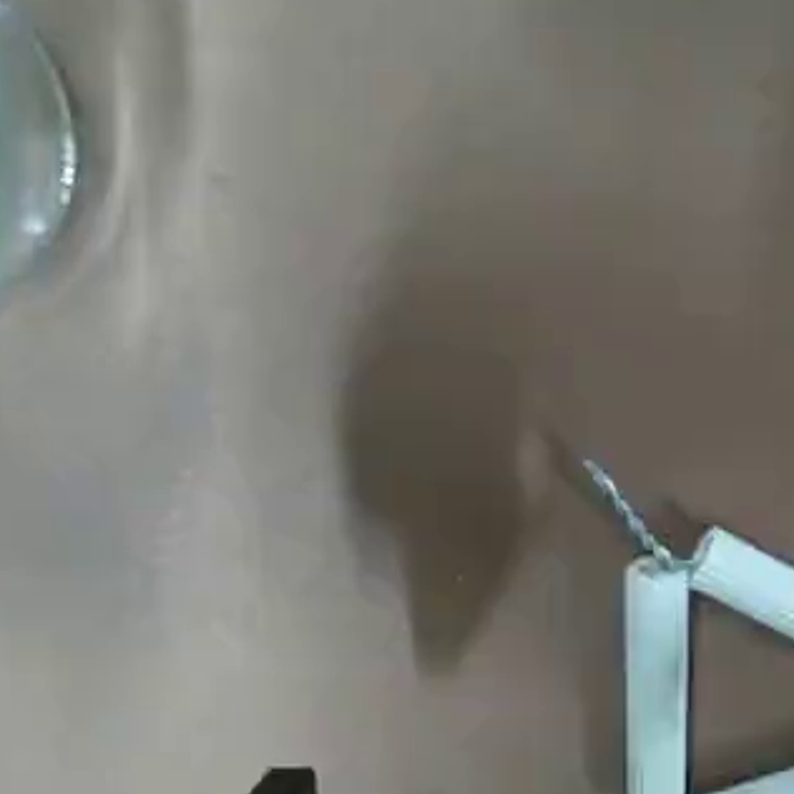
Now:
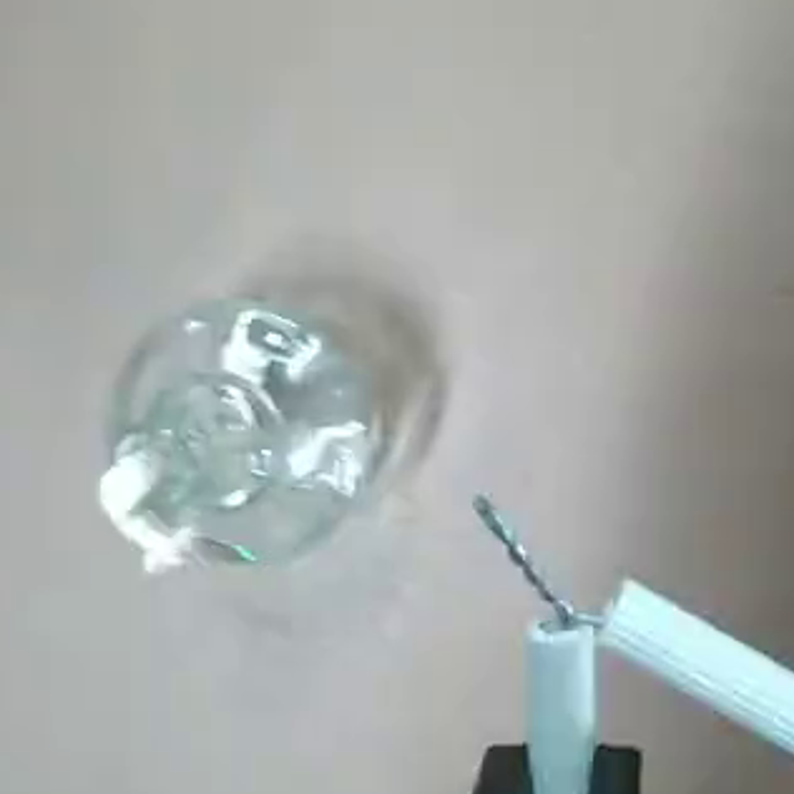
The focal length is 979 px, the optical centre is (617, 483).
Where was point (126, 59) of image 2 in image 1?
out of view
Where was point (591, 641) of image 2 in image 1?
moved
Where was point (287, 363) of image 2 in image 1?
out of view
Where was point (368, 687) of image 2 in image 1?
[208, 631]
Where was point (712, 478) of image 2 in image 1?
[779, 49]
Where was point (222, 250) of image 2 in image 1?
out of view
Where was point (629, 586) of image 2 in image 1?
moved
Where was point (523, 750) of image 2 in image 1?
on the gripper
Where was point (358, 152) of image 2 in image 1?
out of view
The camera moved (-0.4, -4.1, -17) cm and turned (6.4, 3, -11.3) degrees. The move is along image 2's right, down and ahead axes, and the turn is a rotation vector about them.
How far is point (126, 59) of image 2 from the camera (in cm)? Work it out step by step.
Match in image 1: out of view, so can't triangulate
Depth by eye ≈ 30.8 cm
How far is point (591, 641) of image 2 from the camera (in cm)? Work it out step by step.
Match in image 1: it moved, so can't triangulate
Depth by eye ≈ 14.3 cm
